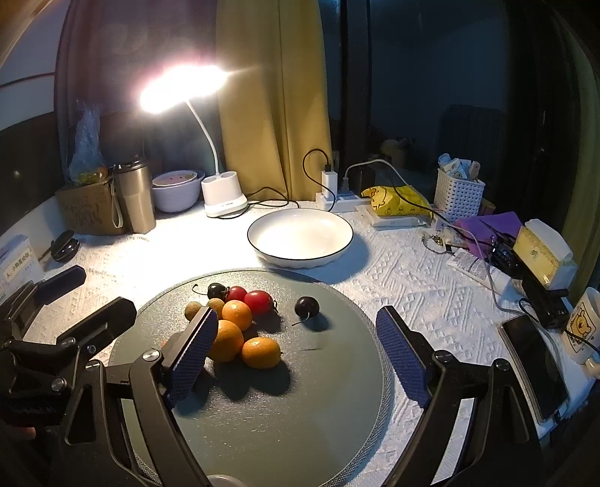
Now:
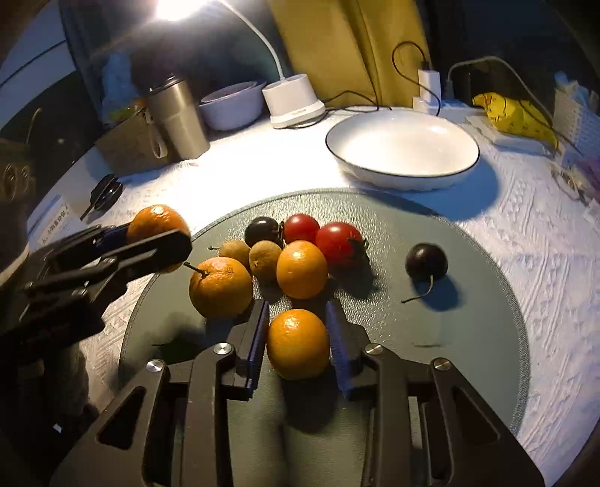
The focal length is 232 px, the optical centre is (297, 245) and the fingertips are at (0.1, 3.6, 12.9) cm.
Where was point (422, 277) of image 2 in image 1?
[304, 315]
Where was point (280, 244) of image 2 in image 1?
[224, 300]
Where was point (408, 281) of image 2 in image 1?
[297, 318]
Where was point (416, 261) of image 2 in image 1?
[299, 306]
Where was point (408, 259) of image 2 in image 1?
[295, 305]
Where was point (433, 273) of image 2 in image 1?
[310, 311]
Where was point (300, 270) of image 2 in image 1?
[237, 314]
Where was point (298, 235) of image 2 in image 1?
[233, 297]
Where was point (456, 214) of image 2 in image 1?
[331, 280]
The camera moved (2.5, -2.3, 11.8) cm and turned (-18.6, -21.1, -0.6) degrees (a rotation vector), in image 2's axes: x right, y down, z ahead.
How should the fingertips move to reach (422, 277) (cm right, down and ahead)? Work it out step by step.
Match in image 1: (304, 315)
Lens distortion: noticeable, but triangulation still works here
With the camera's turn undone = (304, 315) rotated by (18.6, 21.1, 0.6) degrees = (393, 240)
Disparity in y = 240 - 277 = -37 px
Pixels from centre = 240 - 245 = -5 px
Depth = (focal length * move down - pixels from centre * move ahead) / disparity = (232 * (-2.3) - (-5) * 11.8) / (-37) = (-533.6 - (-59)) / (-37) = -474.6 / (-37) = 12.8 cm
Right of the camera ~ 7.8 cm
Down from the camera ~ 2.0 cm
Offset = (right, down, depth) - fingertips = (7.8, 2.0, 12.8) - (0.1, 3.6, 12.9) = (7.7, -1.6, -0.1) cm
Would closing now pinch that exact spot? no
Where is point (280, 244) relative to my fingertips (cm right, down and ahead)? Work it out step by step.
Match in image 1: (224, 300)
Lens distortion: too large to triangulate
Depth ~ 16.8 cm
Right of the camera = (x - centre x) * depth / focal length = (280 - 297) * 16.8 / 232 = -1.2 cm
Down from the camera = (y - centre y) * depth / focal length = (244 - 245) * 16.8 / 232 = -0.1 cm
Offset = (right, down, depth) - fingertips = (-1.2, -0.1, 16.8) - (0.1, 3.6, 12.9) = (-1.3, -3.7, 3.9) cm
Would closing now pinch that exact spot? no
